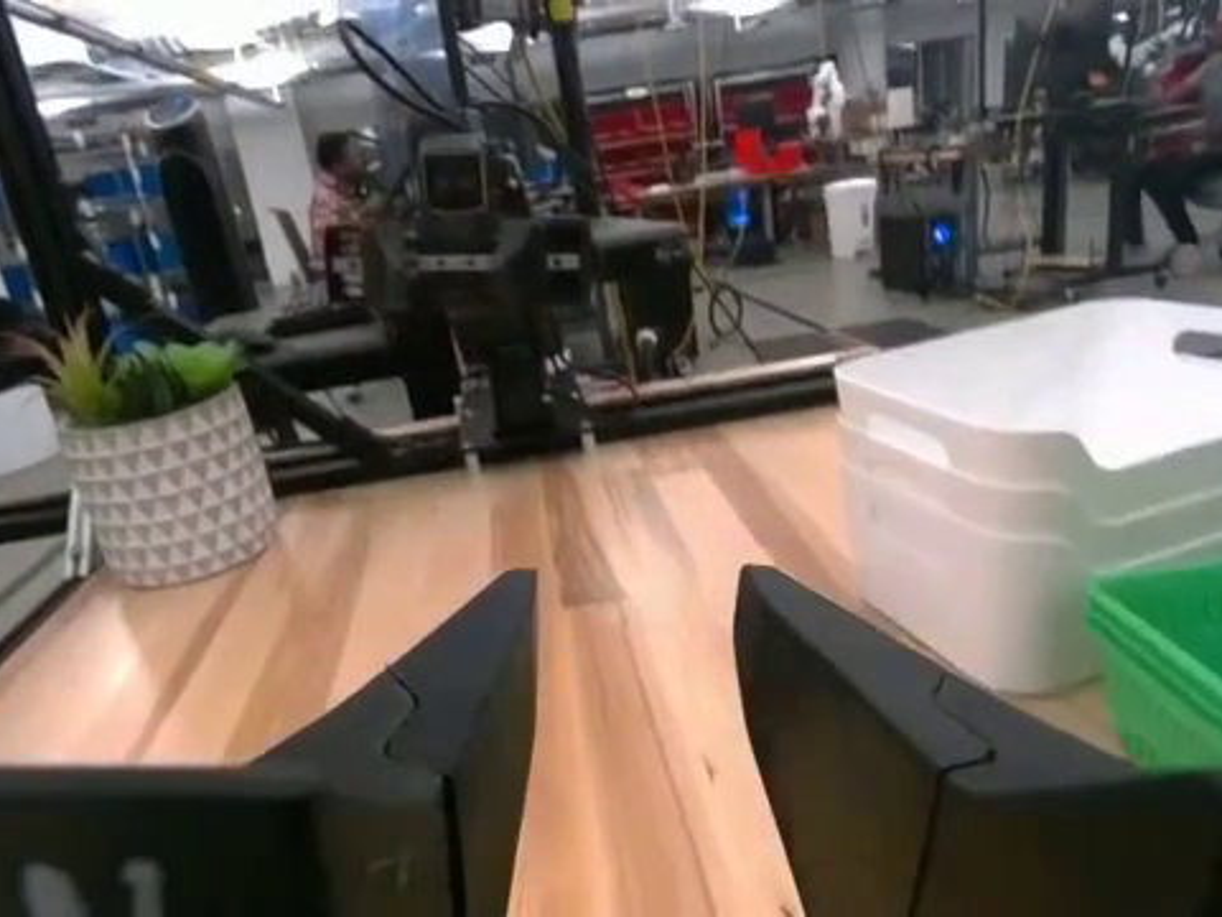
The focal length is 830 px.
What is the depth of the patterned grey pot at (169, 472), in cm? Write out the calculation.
Real span ~ 12.5 cm
Edges: (152, 417), (197, 577)
Span in pixels = sqrt((197 - 152)**2 + (577 - 417)**2) = 166 px
Distance = focal length * real span / span in pixels = 830 * 12.5 / 166 = 62.5 cm
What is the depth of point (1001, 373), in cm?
48.1
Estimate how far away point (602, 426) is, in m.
0.76
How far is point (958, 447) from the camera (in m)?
0.35
